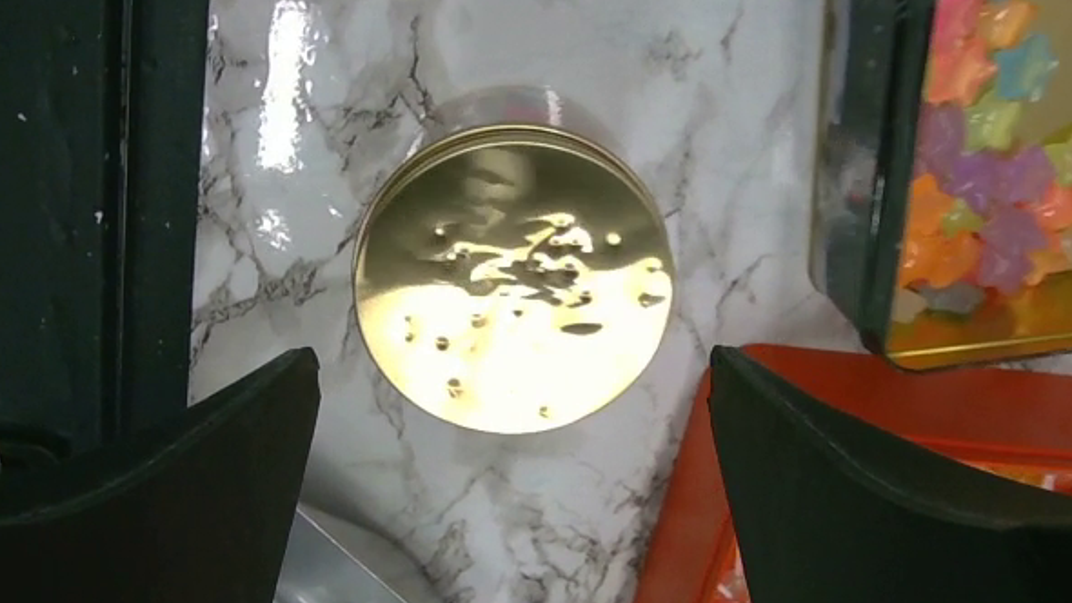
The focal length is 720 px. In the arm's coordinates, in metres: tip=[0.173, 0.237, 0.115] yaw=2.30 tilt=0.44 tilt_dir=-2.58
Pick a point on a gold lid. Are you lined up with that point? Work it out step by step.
Gold lid: at (513, 262)
Spot straight below the gripper: (505, 286)
Offset right in the picture: about 0.002 m
Offset up in the picture: about 0.007 m
Picture right, in the arm's axes = (cos(yaw), sin(yaw)) = (cos(2.30), sin(2.30)) = (-0.666, 0.746)
Picture up, in the arm's axes = (-sin(yaw), cos(yaw)) = (-0.746, -0.666)
Move = offset right * picture right + offset up * picture up = 0.002 * (-0.666, 0.746) + 0.007 * (-0.746, -0.666) = (-0.007, -0.003) m
Target = tip + move = (0.173, 0.237) + (-0.007, -0.003) = (0.166, 0.234) m
Distance to move = sqrt((-0.007)^2 + (-0.003)^2) = 0.008 m
Lined up (within 0.02 m)? 0.008 < 0.02, so yes
